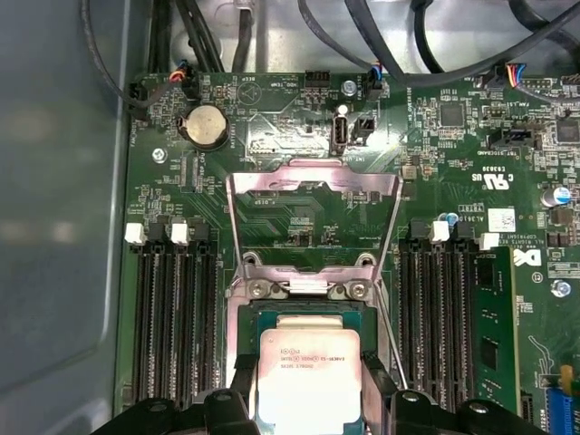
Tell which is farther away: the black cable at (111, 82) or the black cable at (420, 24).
the black cable at (420, 24)
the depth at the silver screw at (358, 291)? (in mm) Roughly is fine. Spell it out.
one hundred sixty-six millimetres
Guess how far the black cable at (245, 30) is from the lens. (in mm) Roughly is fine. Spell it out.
two hundred one millimetres
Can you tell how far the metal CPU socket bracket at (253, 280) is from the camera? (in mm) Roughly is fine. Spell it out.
one hundred sixty-seven millimetres
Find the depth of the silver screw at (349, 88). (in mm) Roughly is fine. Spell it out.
one hundred eighty millimetres
